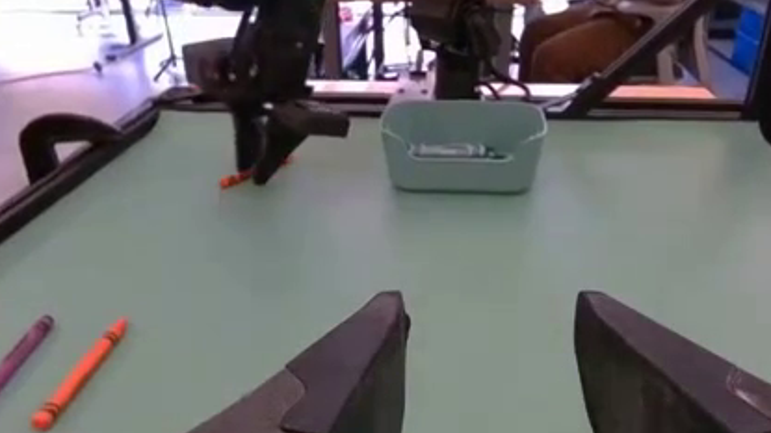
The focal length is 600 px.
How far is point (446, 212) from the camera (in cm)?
53.1
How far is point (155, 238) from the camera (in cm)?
47.7
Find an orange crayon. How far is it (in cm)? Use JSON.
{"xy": [80, 376], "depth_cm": 32.9}
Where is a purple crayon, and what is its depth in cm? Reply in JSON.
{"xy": [2, 372], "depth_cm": 32.8}
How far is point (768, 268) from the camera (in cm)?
45.8
